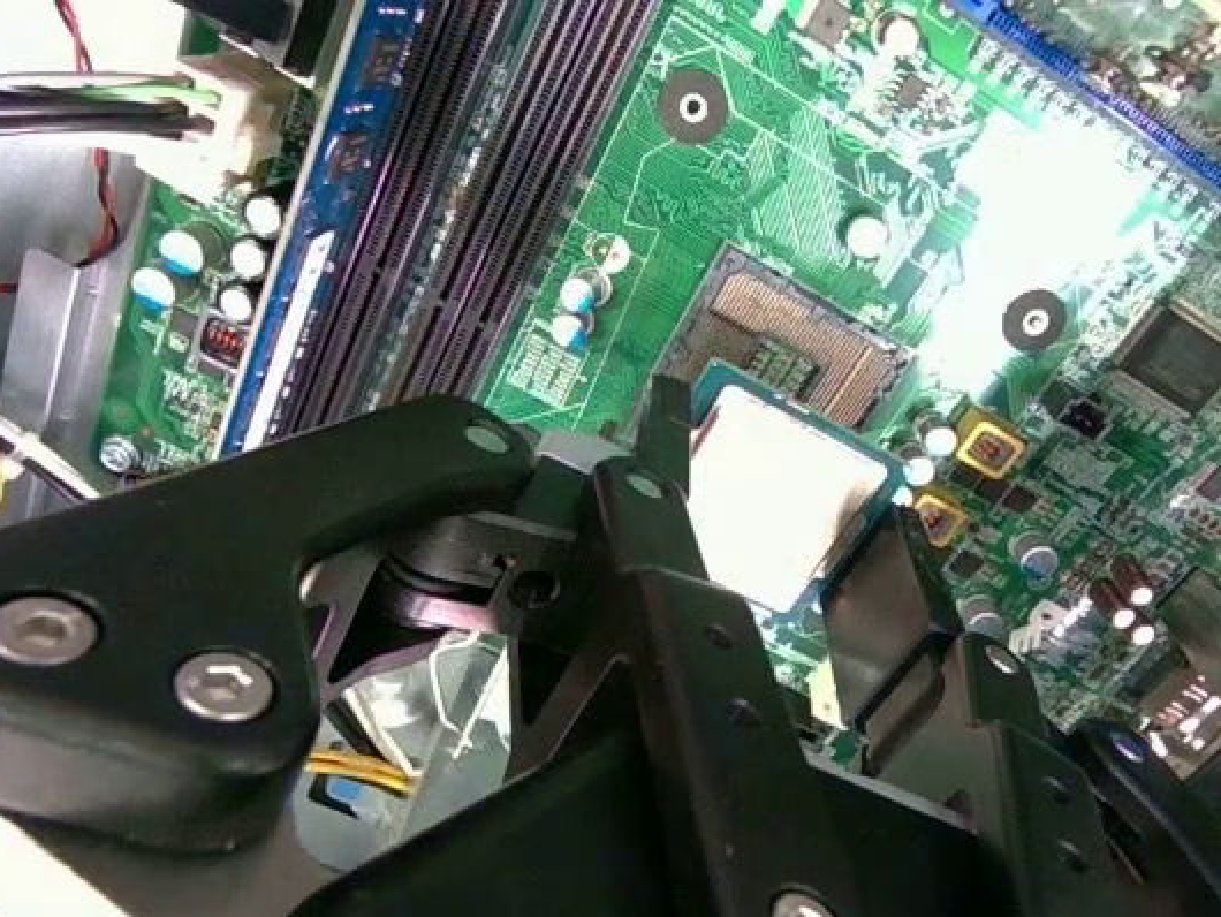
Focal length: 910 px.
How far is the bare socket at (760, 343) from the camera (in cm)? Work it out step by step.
Actual size ≈ 4.3 cm
Endpoints: (690, 306), (881, 408)
Size in pixels = √((881 - 690)² + (408 - 306)²) = 217 px
Depth = focal length · actual size / size in pixels = 910 · 4.3 / 217 = 18.0 cm
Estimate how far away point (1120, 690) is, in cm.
21.8
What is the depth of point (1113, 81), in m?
0.132
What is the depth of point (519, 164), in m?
0.161
